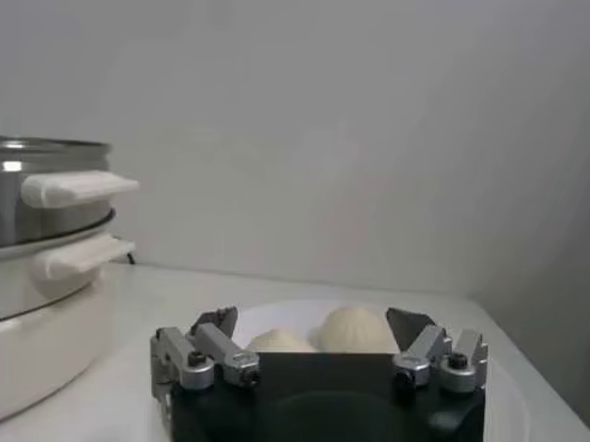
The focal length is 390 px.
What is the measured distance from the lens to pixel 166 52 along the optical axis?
25.05 inches

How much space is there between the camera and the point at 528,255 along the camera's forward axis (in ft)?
2.06

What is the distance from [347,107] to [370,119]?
41 millimetres

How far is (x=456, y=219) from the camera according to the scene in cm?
63.2

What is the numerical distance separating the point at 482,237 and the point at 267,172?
36.6cm

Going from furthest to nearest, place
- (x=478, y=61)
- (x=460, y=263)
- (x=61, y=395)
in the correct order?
1. (x=460, y=263)
2. (x=478, y=61)
3. (x=61, y=395)

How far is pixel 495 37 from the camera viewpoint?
1.849ft

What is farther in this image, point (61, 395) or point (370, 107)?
point (370, 107)

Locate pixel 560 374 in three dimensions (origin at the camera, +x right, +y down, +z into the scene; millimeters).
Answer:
(452, 260, 662)

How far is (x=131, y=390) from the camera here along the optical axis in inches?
14.59

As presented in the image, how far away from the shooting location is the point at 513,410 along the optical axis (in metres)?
0.34

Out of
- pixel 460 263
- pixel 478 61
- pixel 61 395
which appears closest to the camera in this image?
pixel 61 395

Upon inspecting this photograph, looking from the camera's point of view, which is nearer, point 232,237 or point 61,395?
point 61,395

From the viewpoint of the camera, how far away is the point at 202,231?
683mm

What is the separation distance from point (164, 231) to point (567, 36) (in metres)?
0.69

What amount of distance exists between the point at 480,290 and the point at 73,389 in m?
0.59

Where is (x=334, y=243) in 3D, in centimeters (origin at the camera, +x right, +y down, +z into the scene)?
(6.7, 3.7, 66.1)

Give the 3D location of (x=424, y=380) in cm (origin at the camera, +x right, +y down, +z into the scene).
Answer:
(4.9, 6.1, 14.9)

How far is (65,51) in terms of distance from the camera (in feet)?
2.14

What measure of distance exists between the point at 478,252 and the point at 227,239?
1.376 feet

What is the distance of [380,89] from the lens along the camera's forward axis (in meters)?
0.60

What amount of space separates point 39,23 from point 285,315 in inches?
24.58
